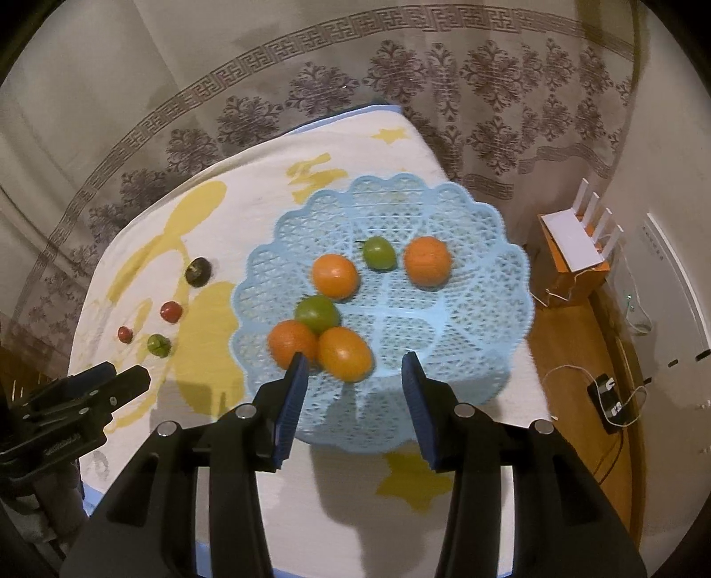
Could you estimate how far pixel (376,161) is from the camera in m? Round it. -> 0.31 m from the camera.
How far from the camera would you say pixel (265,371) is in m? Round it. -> Depth: 0.18 m.
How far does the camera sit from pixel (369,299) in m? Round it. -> About 0.23 m from the camera.
